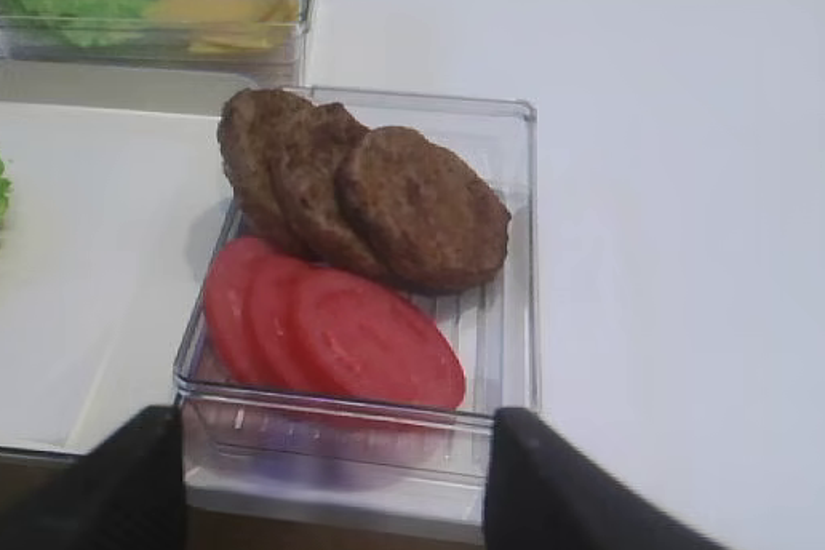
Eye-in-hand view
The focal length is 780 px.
**In a straight line, how far is the brown patty at (427, 215) from the fingertips?
(1) 9.9 in
(2) 24.4 in
(3) 15.6 in**
1

